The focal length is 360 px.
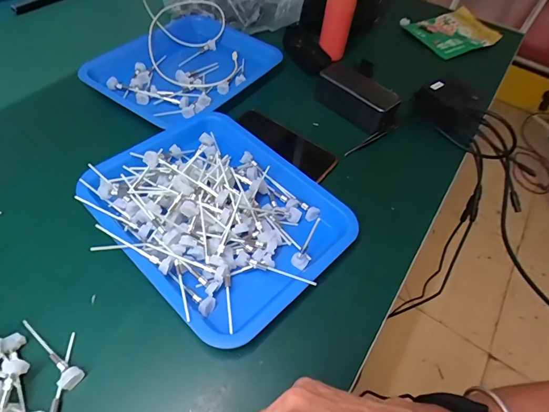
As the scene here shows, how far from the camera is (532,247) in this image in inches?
61.21

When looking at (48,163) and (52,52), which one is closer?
(48,163)

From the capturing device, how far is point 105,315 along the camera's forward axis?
1.182 feet

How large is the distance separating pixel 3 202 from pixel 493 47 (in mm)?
989

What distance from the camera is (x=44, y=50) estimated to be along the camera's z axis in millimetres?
595

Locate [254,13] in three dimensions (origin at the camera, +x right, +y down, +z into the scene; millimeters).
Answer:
(-38, -359, 671)

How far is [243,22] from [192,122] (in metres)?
0.307

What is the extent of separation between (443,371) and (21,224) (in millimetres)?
1227

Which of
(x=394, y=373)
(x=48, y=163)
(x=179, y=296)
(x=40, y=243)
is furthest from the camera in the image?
(x=394, y=373)

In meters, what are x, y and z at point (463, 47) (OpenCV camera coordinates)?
(0.412, -0.346, 0.784)

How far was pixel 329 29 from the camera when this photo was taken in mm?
642

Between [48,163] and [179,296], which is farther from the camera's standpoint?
[48,163]

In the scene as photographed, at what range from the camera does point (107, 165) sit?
44.1 cm

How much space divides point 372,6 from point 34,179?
68.9 cm

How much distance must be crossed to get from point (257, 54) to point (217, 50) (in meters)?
0.082

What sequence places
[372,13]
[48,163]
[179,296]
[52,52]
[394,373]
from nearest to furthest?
[179,296], [48,163], [52,52], [372,13], [394,373]

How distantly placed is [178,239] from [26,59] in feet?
1.482

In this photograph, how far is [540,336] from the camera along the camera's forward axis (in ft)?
4.060

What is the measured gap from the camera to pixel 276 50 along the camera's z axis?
637mm

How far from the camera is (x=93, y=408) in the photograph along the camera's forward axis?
0.313 meters

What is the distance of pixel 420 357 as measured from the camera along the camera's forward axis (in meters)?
1.176

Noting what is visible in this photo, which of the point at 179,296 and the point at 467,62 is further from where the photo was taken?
the point at 467,62

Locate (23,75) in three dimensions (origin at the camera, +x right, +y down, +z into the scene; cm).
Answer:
(-39.1, -20.3, 56.1)
